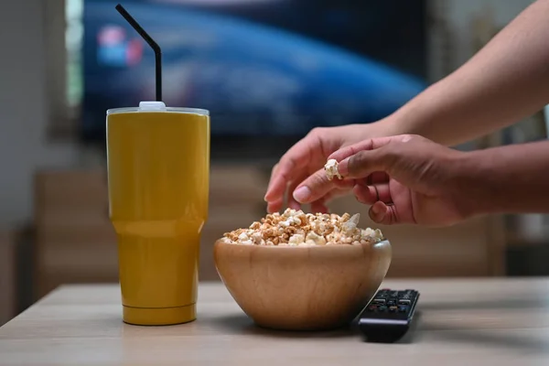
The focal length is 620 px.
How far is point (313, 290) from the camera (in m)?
0.667
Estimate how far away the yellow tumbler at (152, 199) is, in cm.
73.3
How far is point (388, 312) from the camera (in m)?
0.629
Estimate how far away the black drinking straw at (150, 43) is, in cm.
76.3
